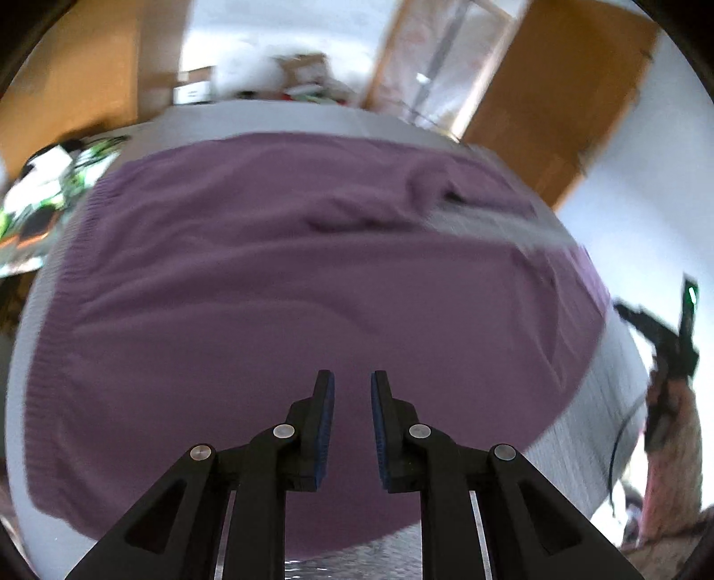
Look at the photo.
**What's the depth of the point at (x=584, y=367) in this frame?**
roughly 223 millimetres

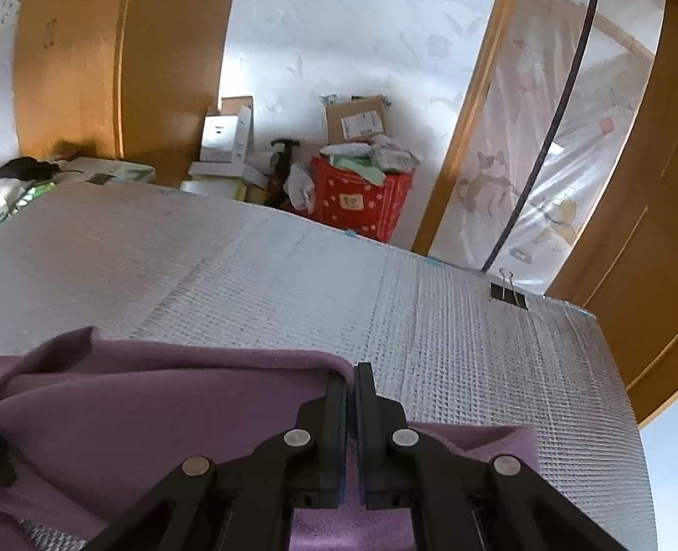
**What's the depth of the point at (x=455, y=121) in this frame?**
roughly 1014 millimetres

